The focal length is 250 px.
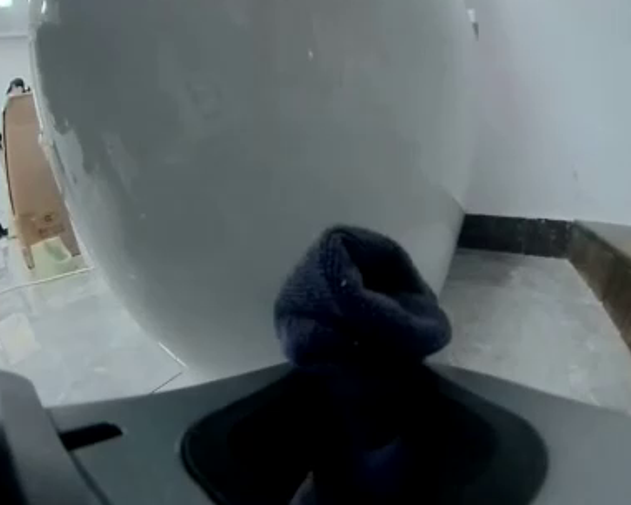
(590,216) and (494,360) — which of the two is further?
(590,216)

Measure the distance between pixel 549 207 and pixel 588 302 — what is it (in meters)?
0.247

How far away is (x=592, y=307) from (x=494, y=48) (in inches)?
22.37

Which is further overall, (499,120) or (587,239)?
(499,120)

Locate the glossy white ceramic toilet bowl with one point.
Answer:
(262, 106)

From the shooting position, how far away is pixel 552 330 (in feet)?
0.800

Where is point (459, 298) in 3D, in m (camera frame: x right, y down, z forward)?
(0.238, 0.081, 0.371)

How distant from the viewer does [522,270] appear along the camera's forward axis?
41.4 centimetres

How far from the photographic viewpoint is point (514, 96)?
14.91 inches

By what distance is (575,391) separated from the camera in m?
0.155

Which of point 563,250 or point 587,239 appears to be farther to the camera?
point 563,250

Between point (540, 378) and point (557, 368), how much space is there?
0.031 meters

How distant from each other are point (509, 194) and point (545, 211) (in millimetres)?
95

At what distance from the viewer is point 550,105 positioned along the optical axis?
0.335m

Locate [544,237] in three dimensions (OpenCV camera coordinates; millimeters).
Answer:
(530, -31, 438)

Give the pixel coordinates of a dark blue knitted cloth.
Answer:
(360, 295)

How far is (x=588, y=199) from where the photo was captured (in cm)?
34.3

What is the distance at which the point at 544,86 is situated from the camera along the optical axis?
330 millimetres

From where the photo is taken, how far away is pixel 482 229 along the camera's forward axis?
0.524m
